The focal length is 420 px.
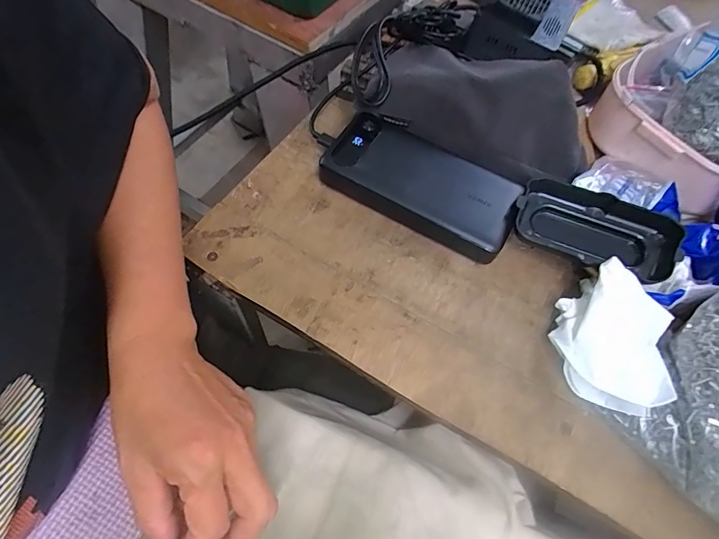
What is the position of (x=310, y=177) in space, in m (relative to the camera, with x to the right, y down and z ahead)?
(-0.041, -0.077, 0.351)

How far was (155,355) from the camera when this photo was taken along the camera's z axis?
237 mm

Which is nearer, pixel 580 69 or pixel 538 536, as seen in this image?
pixel 538 536

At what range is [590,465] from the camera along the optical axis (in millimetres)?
265

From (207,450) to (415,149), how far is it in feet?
0.86

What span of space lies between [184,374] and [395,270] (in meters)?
0.16

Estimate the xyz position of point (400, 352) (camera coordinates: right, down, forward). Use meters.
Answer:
(0.028, 0.057, 0.288)

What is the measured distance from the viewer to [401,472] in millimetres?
283

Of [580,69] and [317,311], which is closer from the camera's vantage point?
[317,311]

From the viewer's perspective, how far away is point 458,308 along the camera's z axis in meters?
0.31

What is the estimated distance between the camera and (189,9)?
1.818 feet

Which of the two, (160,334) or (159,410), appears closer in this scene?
(159,410)

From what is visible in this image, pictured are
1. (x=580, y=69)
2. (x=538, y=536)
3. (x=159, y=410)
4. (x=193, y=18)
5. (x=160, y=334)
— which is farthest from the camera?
(x=193, y=18)

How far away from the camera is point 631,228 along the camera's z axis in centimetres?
31.2

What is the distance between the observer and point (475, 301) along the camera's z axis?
310 millimetres

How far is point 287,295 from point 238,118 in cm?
126.8

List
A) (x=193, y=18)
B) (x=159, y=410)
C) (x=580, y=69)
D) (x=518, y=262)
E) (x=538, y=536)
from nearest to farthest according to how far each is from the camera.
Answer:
(x=159, y=410) → (x=538, y=536) → (x=518, y=262) → (x=580, y=69) → (x=193, y=18)

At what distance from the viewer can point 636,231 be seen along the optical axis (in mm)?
311

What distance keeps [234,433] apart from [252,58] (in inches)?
19.82

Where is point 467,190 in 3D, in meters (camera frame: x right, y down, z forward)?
(0.083, -0.061, 0.325)

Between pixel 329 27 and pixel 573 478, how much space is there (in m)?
0.52

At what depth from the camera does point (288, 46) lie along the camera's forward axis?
50.1 centimetres

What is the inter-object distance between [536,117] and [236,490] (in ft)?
1.11
